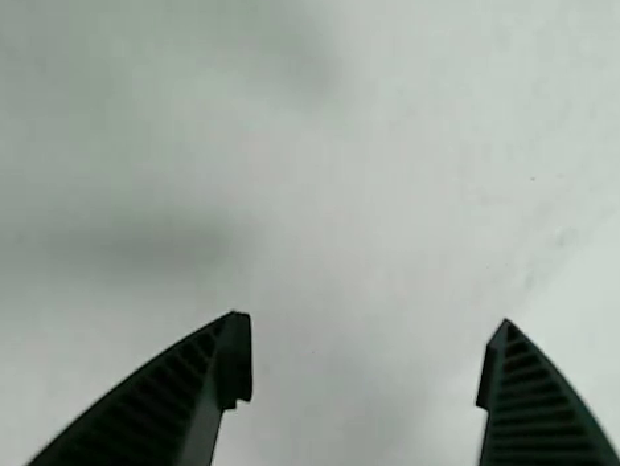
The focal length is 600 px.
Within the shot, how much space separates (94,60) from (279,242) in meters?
0.068

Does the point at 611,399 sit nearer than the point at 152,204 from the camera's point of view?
No

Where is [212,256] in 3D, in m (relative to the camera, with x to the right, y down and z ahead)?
(-0.028, 0.007, 0.171)

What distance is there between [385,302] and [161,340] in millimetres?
70

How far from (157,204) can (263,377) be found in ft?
0.219

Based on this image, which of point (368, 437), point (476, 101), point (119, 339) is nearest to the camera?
point (476, 101)

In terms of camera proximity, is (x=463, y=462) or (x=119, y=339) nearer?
(x=119, y=339)

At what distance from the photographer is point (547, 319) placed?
0.620ft

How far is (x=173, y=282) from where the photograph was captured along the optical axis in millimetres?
173

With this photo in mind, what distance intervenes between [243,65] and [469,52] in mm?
56

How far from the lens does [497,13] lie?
5.88 inches

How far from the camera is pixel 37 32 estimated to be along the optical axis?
0.143m

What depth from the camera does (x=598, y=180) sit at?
170 millimetres

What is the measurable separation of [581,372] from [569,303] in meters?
0.028

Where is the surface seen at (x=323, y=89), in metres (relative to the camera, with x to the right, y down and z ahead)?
(0.003, -0.036, 0.153)

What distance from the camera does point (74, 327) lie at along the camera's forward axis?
17.7 centimetres

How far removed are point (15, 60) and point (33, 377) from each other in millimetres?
97

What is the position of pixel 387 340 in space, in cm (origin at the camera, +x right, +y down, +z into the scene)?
(2.4, 3.4, 18.8)

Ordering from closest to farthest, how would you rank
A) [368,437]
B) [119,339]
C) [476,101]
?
[476,101], [119,339], [368,437]

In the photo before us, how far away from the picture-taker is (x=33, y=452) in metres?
0.197

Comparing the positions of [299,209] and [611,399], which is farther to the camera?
[611,399]

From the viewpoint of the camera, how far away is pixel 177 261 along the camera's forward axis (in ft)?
0.560

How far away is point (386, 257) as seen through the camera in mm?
175
